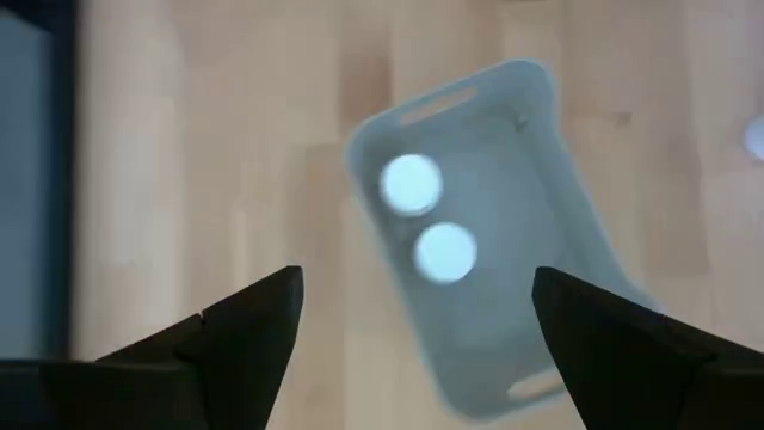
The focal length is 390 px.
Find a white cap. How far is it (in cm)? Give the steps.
Location: (410, 180)
Edges: (380, 185), (442, 185)
Apparent size = 442 - 380 = 62 px
Physical size: about 3.9 cm
Distance from the camera = focal length * physical size / apparent size = 390 * 3.9 / 62 = 24.5 cm
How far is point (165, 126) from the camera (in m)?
0.343
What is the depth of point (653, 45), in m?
0.304
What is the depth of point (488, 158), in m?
0.308
